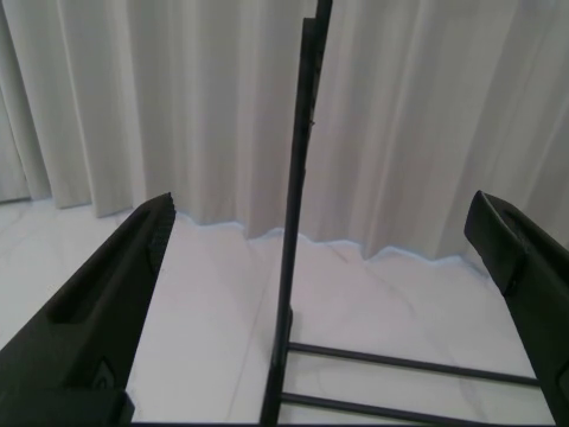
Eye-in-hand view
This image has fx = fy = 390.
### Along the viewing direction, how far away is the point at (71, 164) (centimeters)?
It's about 133.5 centimetres away.

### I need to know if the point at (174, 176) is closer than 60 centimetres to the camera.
Nope

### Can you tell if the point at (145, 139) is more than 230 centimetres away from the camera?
Nope

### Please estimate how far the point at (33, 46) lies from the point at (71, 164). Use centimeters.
About 37.8 centimetres apart.

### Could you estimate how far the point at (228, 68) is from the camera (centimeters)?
Looks like 115.9 centimetres.

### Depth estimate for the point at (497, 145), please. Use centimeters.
Roughly 115.3 centimetres from the viewpoint.

